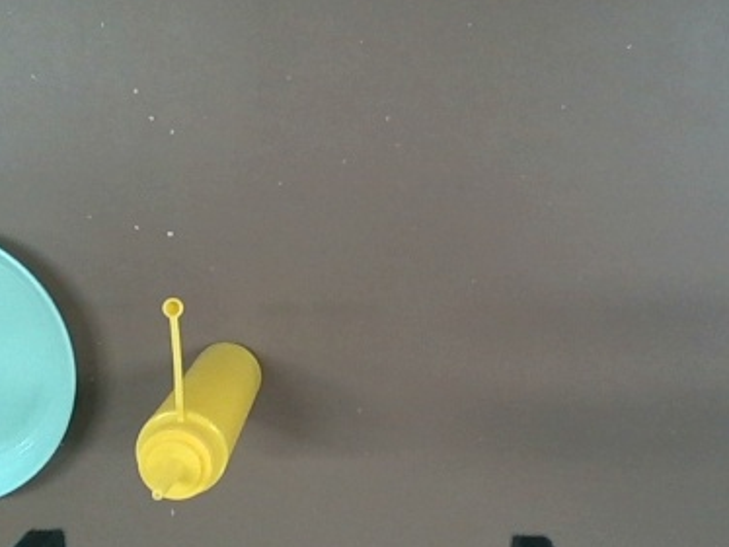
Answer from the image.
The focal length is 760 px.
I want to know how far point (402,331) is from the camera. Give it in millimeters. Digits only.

517

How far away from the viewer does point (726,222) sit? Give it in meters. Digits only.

0.507

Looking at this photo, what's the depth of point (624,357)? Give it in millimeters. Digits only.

522

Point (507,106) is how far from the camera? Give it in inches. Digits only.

19.4

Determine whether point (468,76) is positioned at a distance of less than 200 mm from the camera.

no

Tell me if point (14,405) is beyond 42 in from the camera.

no

